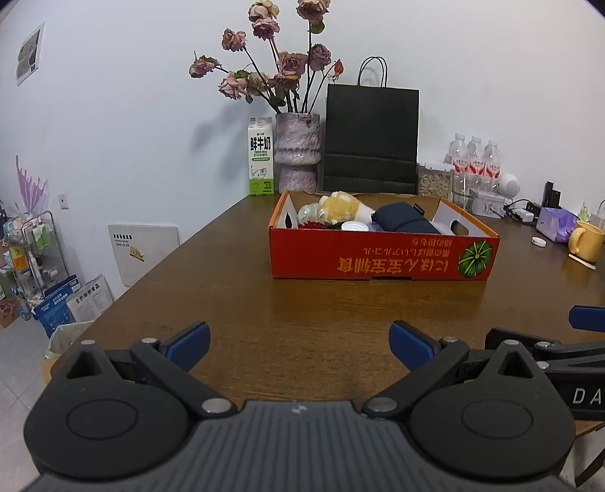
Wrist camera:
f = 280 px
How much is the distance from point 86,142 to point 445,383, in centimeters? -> 148.2 cm
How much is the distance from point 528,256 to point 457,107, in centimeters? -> 53.0 cm
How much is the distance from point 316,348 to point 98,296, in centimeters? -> 146.7 cm
